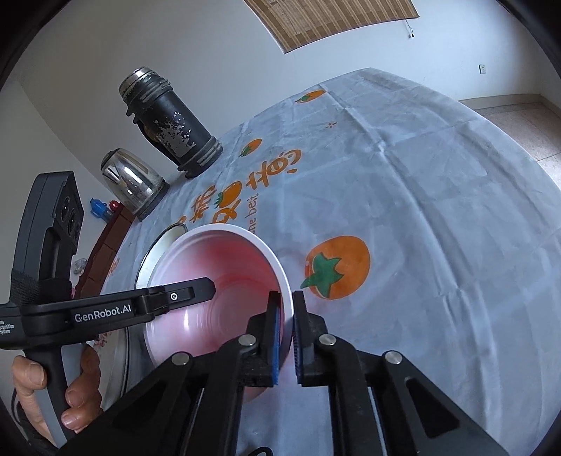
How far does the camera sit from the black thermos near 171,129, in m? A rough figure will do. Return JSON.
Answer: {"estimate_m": 0.40}
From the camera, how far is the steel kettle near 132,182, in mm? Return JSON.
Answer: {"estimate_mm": 527}
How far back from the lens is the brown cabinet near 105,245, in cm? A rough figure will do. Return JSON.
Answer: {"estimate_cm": 163}
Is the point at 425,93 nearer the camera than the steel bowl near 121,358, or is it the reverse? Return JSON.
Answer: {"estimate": "steel bowl near 121,358"}
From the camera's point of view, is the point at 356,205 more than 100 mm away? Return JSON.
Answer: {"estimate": true}
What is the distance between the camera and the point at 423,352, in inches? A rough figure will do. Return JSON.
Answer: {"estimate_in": 4}
